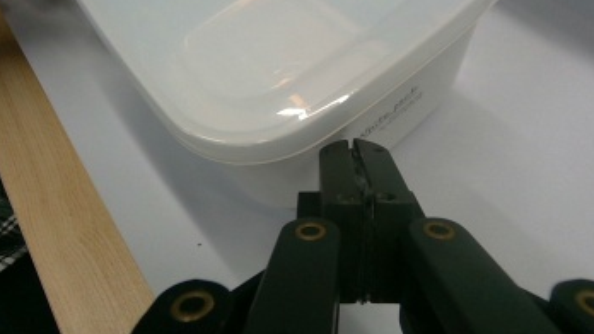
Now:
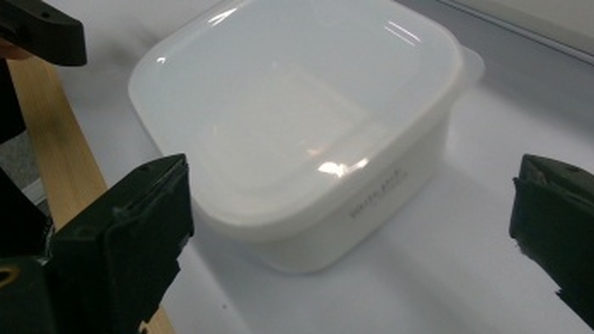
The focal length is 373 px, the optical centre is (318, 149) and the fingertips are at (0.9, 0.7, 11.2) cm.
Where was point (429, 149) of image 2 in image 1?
[446, 68]
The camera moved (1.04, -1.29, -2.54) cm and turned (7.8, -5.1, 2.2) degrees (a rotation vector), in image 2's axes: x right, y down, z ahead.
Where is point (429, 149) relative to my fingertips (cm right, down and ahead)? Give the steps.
Same point in image 1: (446, 68)
Lens distortion: small
Corrected for the turn = (446, 68) rotated by (-7.8, 5.1, -2.2) degrees = (479, 113)
Parallax in x = 479 - 429 = 50 px
Pixels from centre = 479 - 318 = 161 px
Depth = (focal length * move right - pixels from centre * move ahead) / parallax = (373 * 1.04 - 161 * (-2.54)) / 50 = (387.92 - (-408.94)) / 50 = 796.86 / 50 = 15.9 cm
Right of the camera = (x - centre x) * depth / focal length = (429 - 318) * 15.9 / 373 = 4.7 cm
Down from the camera = (y - centre y) * depth / focal length = (149 - 149) * 15.9 / 373 = 0.0 cm
From the fingertips = (right, down, depth) - fingertips = (4.7, 0.0, 15.9) - (0.9, 0.7, 11.2) = (3.8, -0.7, 4.7) cm
Between the fingers? no
